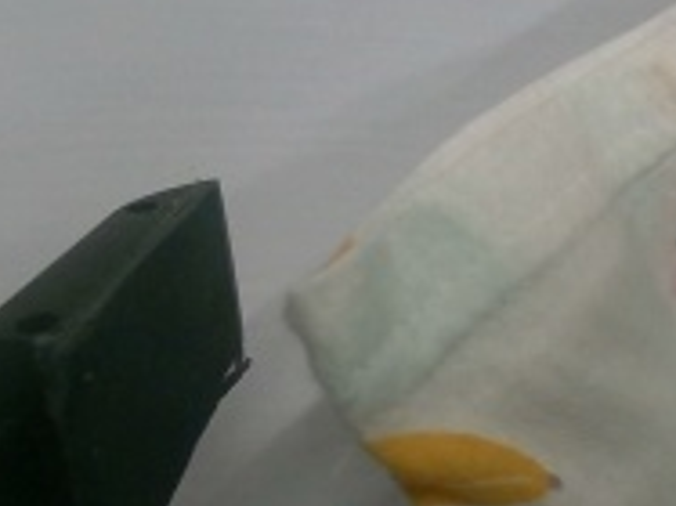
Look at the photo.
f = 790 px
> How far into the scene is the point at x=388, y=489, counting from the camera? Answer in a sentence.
Looking through the camera, the point at x=388, y=489 is about 117 millimeters away.
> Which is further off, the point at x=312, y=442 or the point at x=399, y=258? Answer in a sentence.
Between the point at x=312, y=442 and the point at x=399, y=258, the object deeper in the scene is the point at x=312, y=442.
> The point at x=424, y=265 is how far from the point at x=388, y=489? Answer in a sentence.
The direct distance between the point at x=388, y=489 and the point at x=424, y=265 works out to 47 millimeters.
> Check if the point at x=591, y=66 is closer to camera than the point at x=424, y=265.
no
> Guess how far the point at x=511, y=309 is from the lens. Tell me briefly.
The point at x=511, y=309 sits 85 millimeters from the camera.
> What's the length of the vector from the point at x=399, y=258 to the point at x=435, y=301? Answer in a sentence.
The estimated distance from the point at x=435, y=301 to the point at x=399, y=258 is 6 millimeters.
